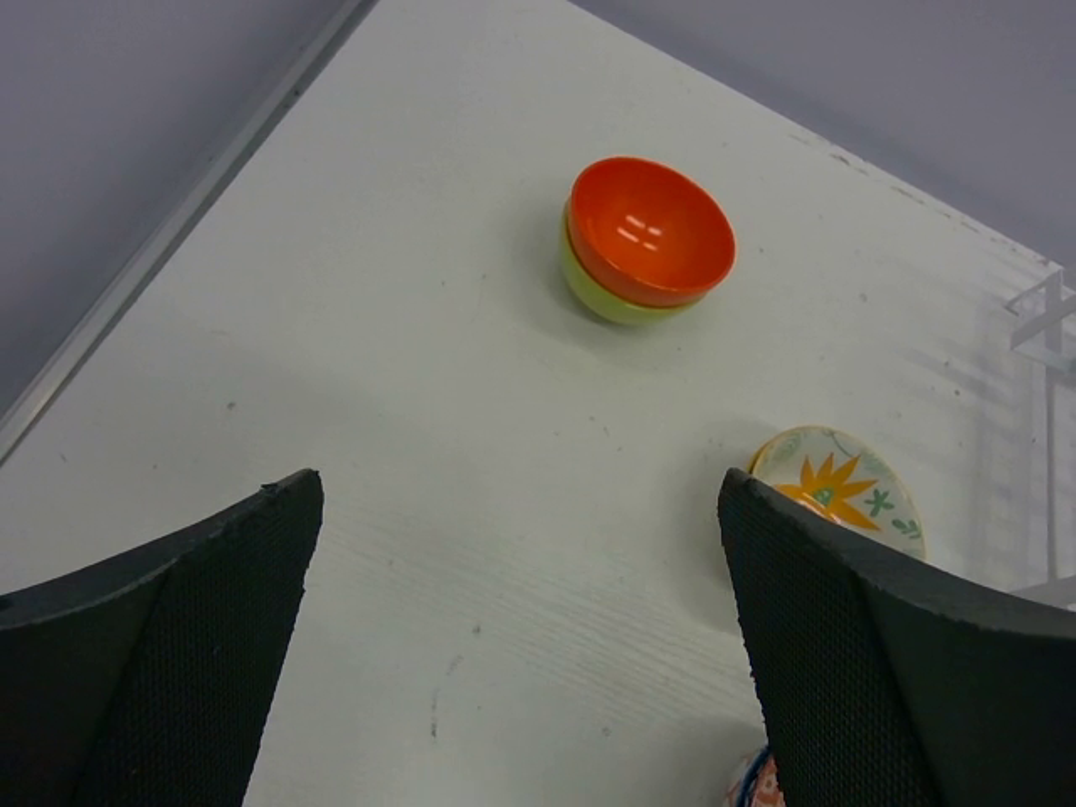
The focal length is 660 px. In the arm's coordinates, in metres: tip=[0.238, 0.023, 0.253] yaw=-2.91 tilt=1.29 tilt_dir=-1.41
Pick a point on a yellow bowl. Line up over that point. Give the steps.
Yellow bowl: at (614, 310)
Spot straight below the gripper: (417, 633)
Gap right in the image ≈ 0.104 m
Gap up in the image ≈ 0.196 m
Image right, in the arm's axes = (cos(yaw), sin(yaw)) = (cos(-2.91), sin(-2.91)) = (-0.973, -0.230)
Image up, in the arm's axes = (-sin(yaw), cos(yaw)) = (0.230, -0.973)
Move = gap right * image right + gap up * image up = 0.104 * (-0.973, -0.230) + 0.196 * (0.230, -0.973) = (-0.056, -0.215) m
Goal = tip + move = (0.238, 0.023) + (-0.056, -0.215) = (0.182, -0.192) m
Distance to move = sqrt((-0.056)^2 + (-0.215)^2) = 0.222 m
Lined up before moving (within 0.02 m)? 0.222 >= 0.02, so no
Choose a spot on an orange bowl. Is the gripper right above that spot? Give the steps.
Orange bowl: at (651, 236)
Spot straight below the gripper: (417, 633)
Gap right in the image ≈ 0.133 m
Gap up in the image ≈ 0.259 m
Image right, in the arm's axes = (cos(yaw), sin(yaw)) = (cos(-2.91), sin(-2.91)) = (-0.973, -0.230)
Image up, in the arm's axes = (-sin(yaw), cos(yaw)) = (0.230, -0.973)
Move = gap right * image right + gap up * image up = 0.133 * (-0.973, -0.230) + 0.259 * (0.230, -0.973) = (-0.070, -0.283) m
Goal = tip + move = (0.238, 0.023) + (-0.070, -0.283) = (0.168, -0.260) m
Distance to move = sqrt((-0.070)^2 + (-0.283)^2) = 0.292 m
Lined up (within 0.02 m)? 0.292 >= 0.02, so no
